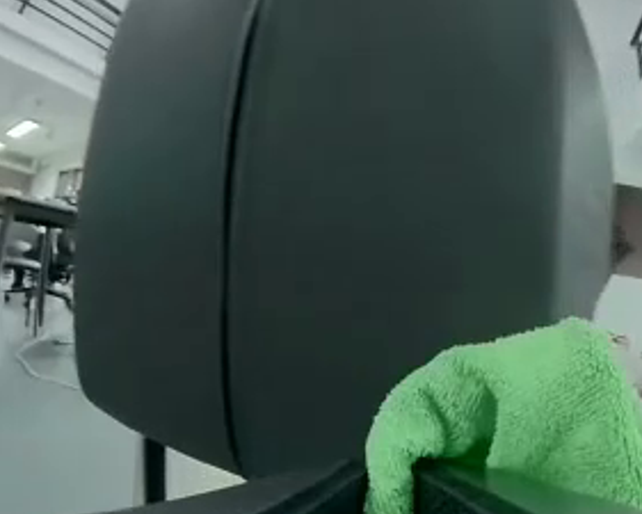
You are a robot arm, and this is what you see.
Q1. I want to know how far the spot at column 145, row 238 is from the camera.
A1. Maybe 23.0 centimetres.

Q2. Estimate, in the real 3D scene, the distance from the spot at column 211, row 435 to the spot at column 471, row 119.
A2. approx 24.6 centimetres

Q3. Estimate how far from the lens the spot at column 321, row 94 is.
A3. It's 17.1 centimetres away.

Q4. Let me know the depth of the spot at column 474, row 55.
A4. About 14.0 centimetres.

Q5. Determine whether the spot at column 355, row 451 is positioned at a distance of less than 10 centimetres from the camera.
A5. Nope

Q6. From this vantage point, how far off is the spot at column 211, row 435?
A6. The spot at column 211, row 435 sits about 22.1 centimetres away.

